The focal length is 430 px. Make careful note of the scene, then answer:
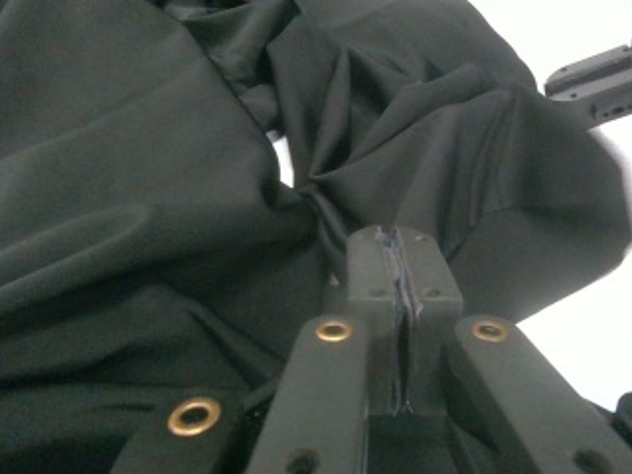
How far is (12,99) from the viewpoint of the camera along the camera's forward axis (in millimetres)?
166

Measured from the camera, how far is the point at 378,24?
0.238 m

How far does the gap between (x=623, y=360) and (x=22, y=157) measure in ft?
0.780

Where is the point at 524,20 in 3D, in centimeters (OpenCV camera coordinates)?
(14.8, -15.4, 29.3)

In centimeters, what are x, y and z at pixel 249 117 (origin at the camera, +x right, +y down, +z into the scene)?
(-2.8, -5.1, 18.4)

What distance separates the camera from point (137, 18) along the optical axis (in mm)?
205

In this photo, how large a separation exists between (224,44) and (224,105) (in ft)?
0.132

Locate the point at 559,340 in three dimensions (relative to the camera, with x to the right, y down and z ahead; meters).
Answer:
(0.096, 0.041, 0.161)

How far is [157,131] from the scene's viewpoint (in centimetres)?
17.3

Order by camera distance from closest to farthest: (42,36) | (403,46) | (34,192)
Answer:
(34,192), (42,36), (403,46)

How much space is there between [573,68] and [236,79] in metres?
0.171

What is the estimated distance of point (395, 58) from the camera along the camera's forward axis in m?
0.227

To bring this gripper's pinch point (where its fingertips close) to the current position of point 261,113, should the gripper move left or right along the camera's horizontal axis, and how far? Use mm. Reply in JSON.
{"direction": "left", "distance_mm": 41}

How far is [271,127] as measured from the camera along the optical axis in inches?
7.33

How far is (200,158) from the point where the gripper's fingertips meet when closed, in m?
0.092

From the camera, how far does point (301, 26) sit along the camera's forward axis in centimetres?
20.1

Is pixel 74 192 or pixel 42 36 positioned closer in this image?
pixel 74 192

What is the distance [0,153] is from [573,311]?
0.223 m

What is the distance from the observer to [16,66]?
0.175 metres

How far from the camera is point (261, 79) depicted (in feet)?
0.651

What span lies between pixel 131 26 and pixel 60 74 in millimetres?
43

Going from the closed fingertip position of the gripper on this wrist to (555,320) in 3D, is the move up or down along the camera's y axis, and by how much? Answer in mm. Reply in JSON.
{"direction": "down", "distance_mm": 26}

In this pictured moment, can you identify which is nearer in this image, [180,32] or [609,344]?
[609,344]

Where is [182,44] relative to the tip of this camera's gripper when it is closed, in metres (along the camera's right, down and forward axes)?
(-0.079, -0.097, 0.090)

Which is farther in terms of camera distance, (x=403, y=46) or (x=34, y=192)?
(x=403, y=46)

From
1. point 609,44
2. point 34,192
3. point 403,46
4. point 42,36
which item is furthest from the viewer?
point 609,44

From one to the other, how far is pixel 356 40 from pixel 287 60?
0.059 metres
